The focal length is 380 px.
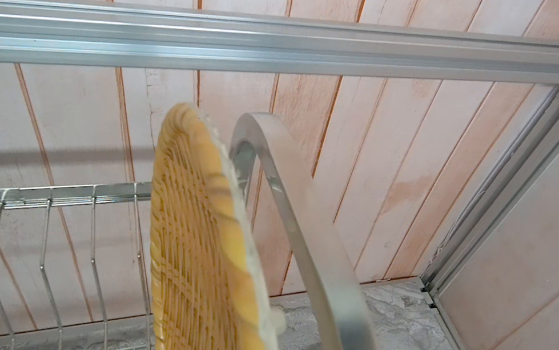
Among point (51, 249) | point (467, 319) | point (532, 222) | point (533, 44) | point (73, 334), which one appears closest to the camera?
point (533, 44)

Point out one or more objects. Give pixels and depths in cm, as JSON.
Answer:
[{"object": "dish rack", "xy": [96, 194], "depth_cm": 22.4}]

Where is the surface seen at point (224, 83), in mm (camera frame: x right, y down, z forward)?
(-53, -77, 366)

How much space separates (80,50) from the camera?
0.884 ft

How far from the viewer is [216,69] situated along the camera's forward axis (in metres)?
0.31

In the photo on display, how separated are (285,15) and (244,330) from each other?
0.32 metres

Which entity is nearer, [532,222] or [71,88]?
[71,88]

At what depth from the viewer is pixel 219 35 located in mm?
295

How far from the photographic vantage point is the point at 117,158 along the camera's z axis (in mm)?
382

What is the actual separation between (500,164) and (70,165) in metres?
0.54

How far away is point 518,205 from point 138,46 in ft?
1.71

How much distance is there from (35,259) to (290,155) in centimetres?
41.4

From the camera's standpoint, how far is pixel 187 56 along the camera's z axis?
0.29 meters

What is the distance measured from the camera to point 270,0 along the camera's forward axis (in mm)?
331

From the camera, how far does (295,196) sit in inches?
4.98

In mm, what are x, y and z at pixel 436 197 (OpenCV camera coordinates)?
(225, 32, 555)

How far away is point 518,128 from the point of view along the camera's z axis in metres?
0.51

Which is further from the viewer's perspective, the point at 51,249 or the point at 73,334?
the point at 73,334
